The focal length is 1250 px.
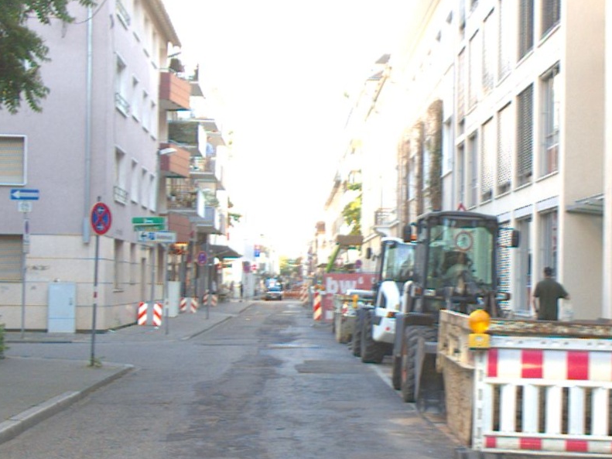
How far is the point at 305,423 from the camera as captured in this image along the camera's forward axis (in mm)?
13479

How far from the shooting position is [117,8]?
39.4m

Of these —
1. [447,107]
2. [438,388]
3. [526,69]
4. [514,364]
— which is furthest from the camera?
[447,107]

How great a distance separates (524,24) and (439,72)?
66.3 feet

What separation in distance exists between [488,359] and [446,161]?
130 feet

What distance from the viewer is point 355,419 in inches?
553

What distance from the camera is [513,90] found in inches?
1351

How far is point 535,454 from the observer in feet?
36.2

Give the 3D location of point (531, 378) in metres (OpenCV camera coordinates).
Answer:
(1.99, 1.25, 10.89)

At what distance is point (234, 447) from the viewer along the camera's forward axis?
11.4 metres

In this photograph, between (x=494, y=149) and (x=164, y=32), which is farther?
(x=164, y=32)

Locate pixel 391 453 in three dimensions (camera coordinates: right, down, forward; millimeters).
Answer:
(755, 1876, 10869)

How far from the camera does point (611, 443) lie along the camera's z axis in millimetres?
10694

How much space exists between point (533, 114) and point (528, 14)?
2.96m

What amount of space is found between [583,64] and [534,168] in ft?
13.5

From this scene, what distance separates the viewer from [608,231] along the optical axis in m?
23.6

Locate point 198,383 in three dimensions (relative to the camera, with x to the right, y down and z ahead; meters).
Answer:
(-1.63, 2.24, 19.11)

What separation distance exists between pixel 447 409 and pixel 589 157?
44.9 feet

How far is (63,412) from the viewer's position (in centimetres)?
1566

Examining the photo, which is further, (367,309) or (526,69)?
(526,69)

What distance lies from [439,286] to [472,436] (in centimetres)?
579

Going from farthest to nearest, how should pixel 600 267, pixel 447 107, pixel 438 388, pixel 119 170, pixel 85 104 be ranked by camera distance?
pixel 447 107, pixel 119 170, pixel 85 104, pixel 600 267, pixel 438 388

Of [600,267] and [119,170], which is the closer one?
[600,267]
